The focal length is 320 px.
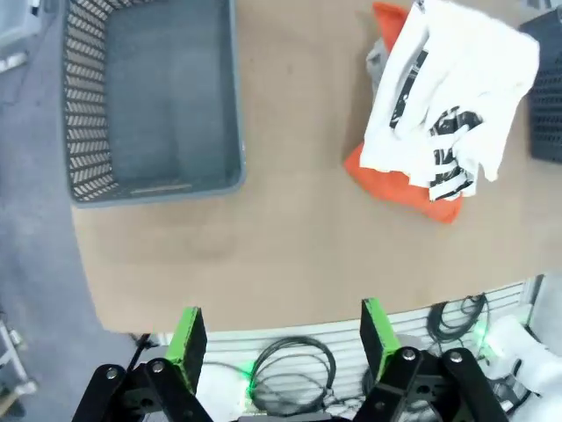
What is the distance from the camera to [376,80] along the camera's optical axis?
418 mm

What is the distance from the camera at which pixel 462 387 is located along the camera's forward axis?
0.076 meters

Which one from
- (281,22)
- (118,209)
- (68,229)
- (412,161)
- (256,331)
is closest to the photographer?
(412,161)

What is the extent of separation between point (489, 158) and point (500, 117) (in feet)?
0.200

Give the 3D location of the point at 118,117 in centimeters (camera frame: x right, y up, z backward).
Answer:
(-24.5, 14.3, -42.2)

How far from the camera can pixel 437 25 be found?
0.952 feet

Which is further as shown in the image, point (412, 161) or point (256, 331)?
point (256, 331)

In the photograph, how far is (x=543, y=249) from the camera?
53.0 centimetres

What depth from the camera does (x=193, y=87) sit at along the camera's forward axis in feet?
1.388

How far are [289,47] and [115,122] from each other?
0.283 m

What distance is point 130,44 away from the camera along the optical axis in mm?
397

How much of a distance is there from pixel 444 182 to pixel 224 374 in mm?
615

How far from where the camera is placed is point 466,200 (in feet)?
1.605

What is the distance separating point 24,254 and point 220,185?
1670 mm

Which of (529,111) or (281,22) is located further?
(529,111)

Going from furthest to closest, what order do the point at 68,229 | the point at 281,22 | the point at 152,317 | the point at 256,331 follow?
the point at 68,229 → the point at 256,331 → the point at 152,317 → the point at 281,22

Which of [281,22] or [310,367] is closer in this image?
[281,22]

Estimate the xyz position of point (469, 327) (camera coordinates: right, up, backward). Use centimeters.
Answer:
(50.9, -31.0, -70.9)

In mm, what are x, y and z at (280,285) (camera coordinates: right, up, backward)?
(0, -117, -500)

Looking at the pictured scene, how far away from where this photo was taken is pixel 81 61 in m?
0.332

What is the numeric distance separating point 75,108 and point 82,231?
0.220 m

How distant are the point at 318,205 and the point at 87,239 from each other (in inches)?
15.17

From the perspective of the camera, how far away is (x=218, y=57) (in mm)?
416
